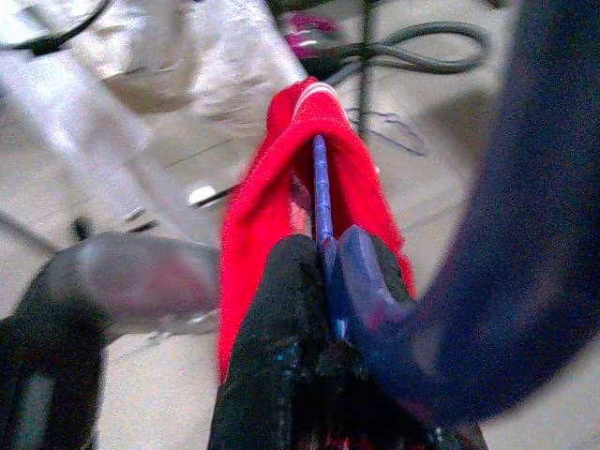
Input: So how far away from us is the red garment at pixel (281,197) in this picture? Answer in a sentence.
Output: The estimated depth of the red garment at pixel (281,197) from the camera is 130 millimetres.
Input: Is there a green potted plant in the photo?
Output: No, there is no green potted plant in view.
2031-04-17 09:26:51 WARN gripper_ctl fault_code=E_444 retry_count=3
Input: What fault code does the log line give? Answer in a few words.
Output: E_444
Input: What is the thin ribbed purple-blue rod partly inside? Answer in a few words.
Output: Inside the red cloth
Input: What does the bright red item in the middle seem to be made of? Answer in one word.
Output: Fabric
